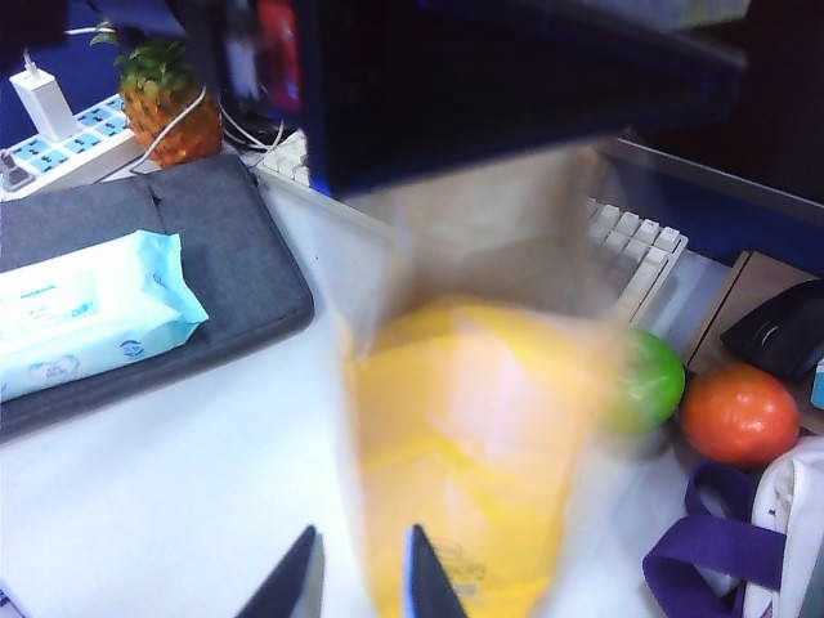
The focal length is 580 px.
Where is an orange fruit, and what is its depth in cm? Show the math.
Pixel: (740, 411)
Endpoints: (723, 462), (760, 369)
Size in the image = √((760 − 723)² + (462 − 369)²) = 100 px
Real size ≈ 7.1 cm
Depth = focal length × real size ÷ size in the image = 580 × 7.1 ÷ 100 = 41.2 cm
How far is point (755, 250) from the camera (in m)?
0.567
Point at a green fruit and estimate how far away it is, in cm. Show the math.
Pixel: (649, 379)
Endpoints: (640, 432), (660, 339)
Size in the image = √((660 − 640)² + (432 − 339)²) = 95 px
Real size ≈ 7.2 cm
Depth = focal length × real size ÷ size in the image = 580 × 7.2 ÷ 95 = 44.0 cm
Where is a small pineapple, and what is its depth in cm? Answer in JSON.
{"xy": [160, 85], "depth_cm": 61.8}
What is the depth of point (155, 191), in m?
0.640
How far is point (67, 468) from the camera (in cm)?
45.7
